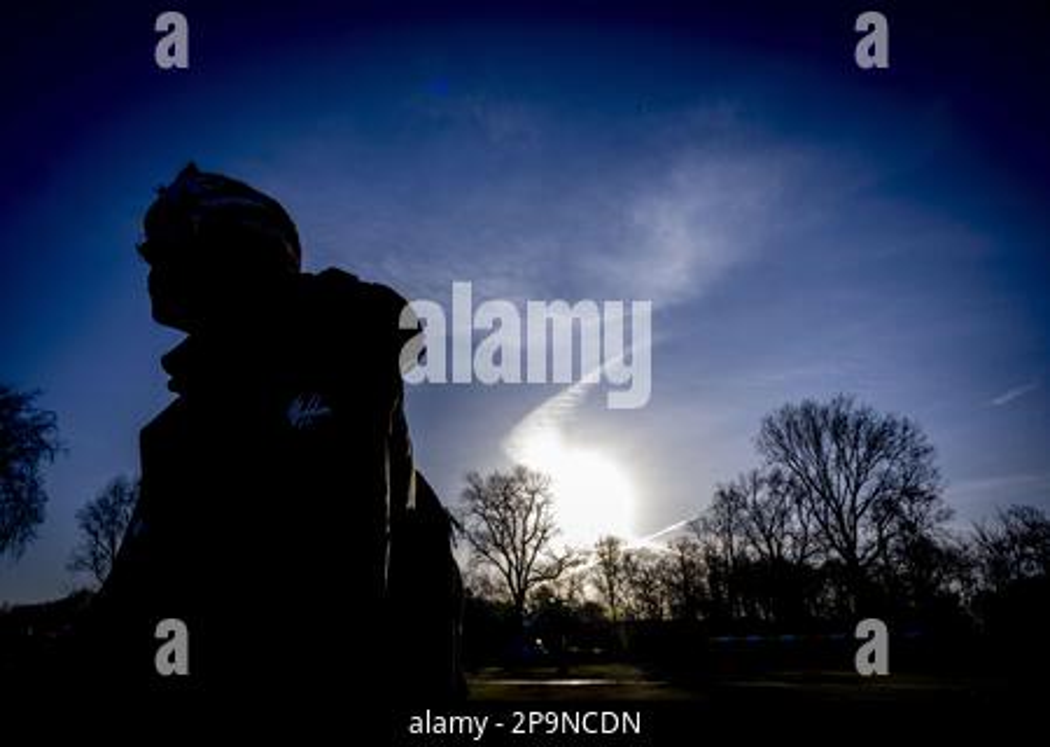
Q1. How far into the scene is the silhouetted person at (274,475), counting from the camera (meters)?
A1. About 0.882 meters.

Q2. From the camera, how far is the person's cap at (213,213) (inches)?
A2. Depth: 45.0 inches.

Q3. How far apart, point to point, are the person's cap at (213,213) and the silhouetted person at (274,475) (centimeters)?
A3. About 52.1 centimeters apart.

